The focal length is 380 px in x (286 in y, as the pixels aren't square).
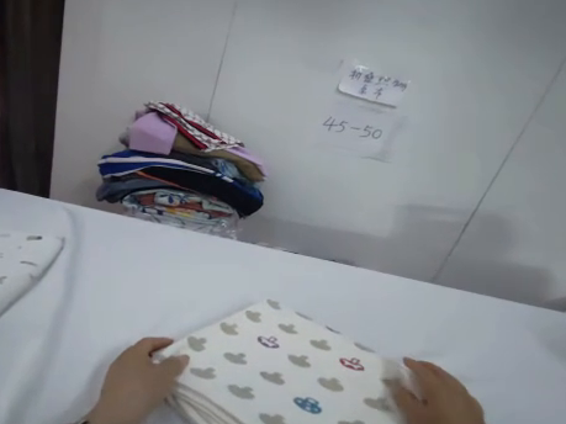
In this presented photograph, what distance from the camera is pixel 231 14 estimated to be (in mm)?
1096

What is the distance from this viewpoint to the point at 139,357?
0.412 m

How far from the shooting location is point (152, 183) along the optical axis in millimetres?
991

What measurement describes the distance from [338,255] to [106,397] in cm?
123.7

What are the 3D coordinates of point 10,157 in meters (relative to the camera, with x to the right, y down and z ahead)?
(-1.185, -0.311, 1.545)

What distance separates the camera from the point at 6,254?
1.893 feet

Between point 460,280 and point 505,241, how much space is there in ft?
0.899

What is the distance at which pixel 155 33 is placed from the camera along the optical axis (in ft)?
3.606

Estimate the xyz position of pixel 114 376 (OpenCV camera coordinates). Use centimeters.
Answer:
(-17.3, 22.2, 38.3)

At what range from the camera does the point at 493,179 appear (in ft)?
4.643

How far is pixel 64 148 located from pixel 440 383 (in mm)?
1345

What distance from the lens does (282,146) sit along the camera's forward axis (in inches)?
51.35

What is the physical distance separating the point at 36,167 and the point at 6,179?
0.177m

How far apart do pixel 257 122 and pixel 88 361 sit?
1.042m

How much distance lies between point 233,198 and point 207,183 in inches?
3.82

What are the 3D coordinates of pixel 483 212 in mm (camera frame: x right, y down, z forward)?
(725, 1, 1476)

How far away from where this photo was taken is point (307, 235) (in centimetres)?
149.0

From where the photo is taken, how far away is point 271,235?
4.892 ft
